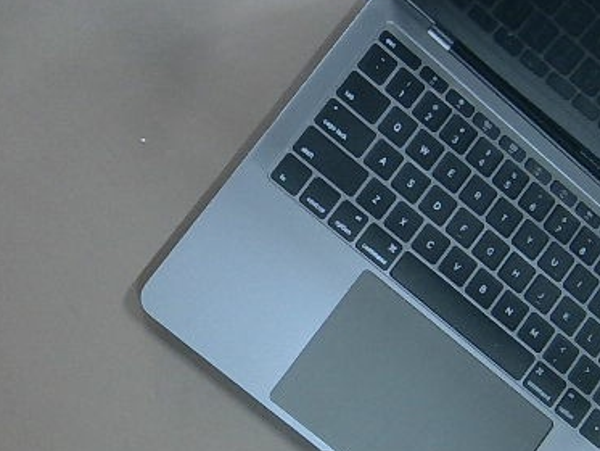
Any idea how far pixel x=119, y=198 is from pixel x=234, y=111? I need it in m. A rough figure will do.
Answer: 0.07
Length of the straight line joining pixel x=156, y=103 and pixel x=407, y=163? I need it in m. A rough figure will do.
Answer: 0.14
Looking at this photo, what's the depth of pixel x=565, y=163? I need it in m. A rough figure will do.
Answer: 0.43
